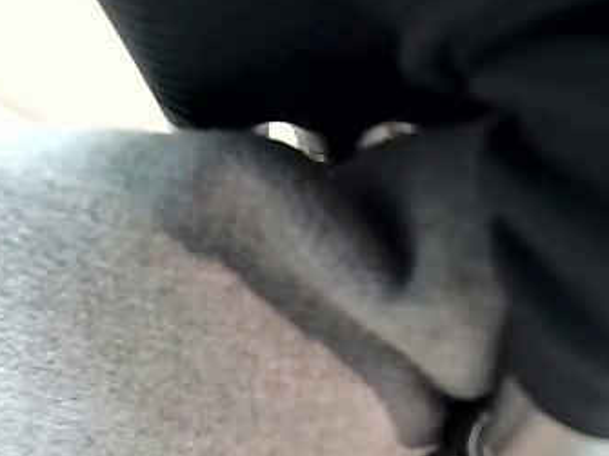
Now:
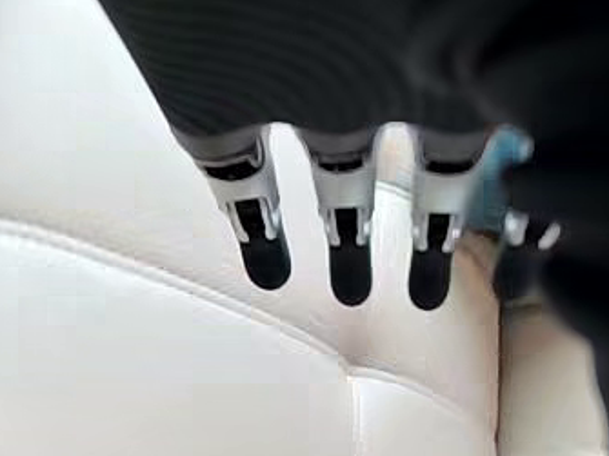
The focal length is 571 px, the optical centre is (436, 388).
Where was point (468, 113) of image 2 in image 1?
on the gripper
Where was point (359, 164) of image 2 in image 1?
on the gripper
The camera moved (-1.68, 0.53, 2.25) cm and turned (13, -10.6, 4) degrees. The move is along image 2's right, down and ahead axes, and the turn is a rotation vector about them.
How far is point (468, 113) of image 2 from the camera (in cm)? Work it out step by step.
In image 1: it moves with the camera, so can't triangulate
Depth ≈ 7.8 cm
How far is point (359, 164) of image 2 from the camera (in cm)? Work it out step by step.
In image 1: it moves with the camera, so can't triangulate
Depth ≈ 14.2 cm
